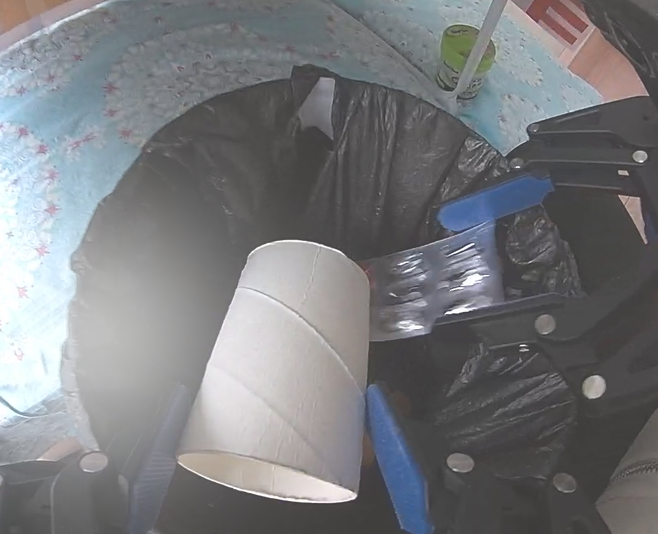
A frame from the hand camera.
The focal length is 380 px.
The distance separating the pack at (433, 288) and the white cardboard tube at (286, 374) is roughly 91 millimeters.
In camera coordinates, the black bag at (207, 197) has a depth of 146 millimeters.
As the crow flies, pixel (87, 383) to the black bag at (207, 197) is 86 millimeters.
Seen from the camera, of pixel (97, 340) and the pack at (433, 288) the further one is the pack at (433, 288).
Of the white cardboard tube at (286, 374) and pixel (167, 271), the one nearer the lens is the white cardboard tube at (286, 374).
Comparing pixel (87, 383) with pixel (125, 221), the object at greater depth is pixel (125, 221).
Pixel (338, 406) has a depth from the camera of 105 millimeters.
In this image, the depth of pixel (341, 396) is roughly 108 millimeters.
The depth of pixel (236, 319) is 123 millimeters.
